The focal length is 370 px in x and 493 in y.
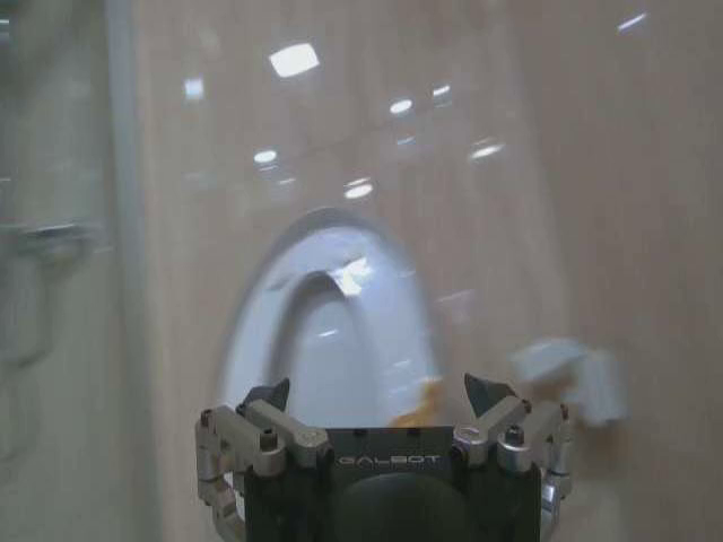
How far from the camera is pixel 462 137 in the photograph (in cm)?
85.0

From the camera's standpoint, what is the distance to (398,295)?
571 millimetres

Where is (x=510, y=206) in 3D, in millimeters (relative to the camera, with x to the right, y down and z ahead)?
(313, -117, 794)

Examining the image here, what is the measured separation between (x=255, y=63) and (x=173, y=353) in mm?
645

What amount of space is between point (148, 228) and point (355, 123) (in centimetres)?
63.5

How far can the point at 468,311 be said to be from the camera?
796 mm

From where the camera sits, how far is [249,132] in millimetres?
1003

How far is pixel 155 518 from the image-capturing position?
0.920 m

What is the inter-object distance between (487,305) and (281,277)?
0.432m

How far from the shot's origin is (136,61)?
1.133m

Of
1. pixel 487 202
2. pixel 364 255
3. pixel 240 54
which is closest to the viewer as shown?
pixel 364 255

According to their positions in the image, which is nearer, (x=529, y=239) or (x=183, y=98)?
(x=529, y=239)

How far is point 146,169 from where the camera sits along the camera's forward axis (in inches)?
41.86

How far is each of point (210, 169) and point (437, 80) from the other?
2.090 ft

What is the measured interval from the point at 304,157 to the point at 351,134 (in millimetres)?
133

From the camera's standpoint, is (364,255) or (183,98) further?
(183,98)

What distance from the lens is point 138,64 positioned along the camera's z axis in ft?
3.703

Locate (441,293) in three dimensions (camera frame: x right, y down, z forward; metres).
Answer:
(0.168, 0.025, 0.821)

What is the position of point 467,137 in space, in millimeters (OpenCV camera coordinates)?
(234, -245, 847)

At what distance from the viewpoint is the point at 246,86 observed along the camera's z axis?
1.024m

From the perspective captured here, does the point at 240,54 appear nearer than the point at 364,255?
No

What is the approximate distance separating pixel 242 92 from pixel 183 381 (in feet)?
2.026

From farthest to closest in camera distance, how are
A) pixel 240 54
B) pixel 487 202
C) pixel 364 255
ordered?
pixel 240 54 > pixel 487 202 > pixel 364 255
